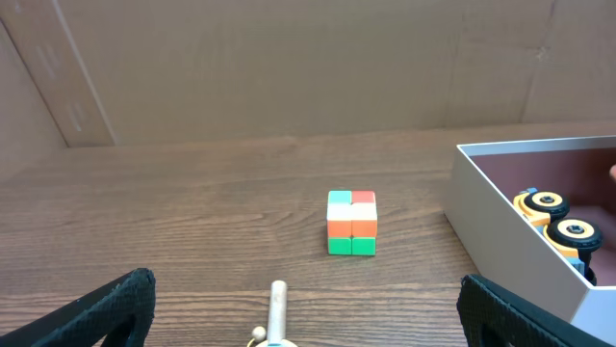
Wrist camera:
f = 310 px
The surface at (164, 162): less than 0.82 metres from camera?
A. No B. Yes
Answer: B. Yes
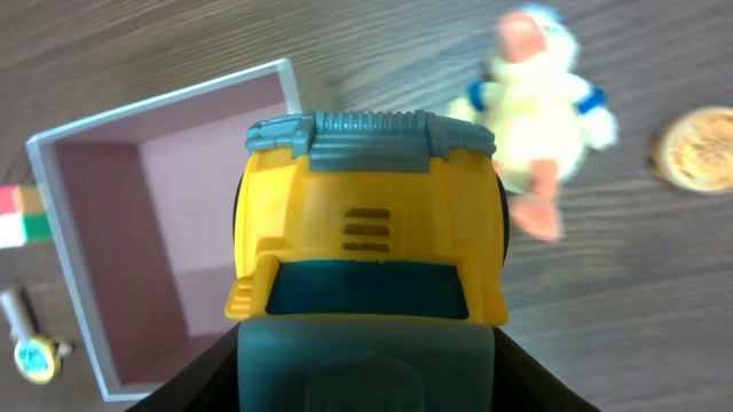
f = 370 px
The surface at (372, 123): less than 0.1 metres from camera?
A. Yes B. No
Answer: A. Yes
